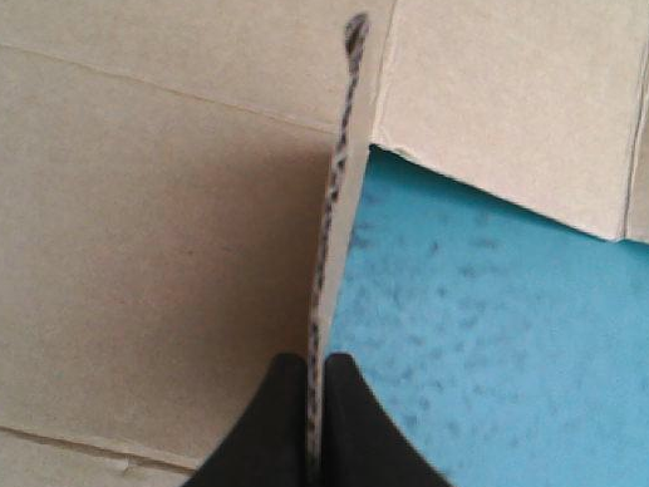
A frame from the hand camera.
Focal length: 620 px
Q1. Depth estimate for pixel (446, 200), please. Report lengths in inches.
A1. ~8 in.

Q2. Estimate the camera's range to pixel (639, 217). Report lengths in inches.
A2. ~9 in.

Q3. Can you tell how far pixel (373, 180) is from the camera in inches?
A3. ~8 in.

Q4. From the camera, how far is pixel (211, 23) in inches?
A4. ~8 in.

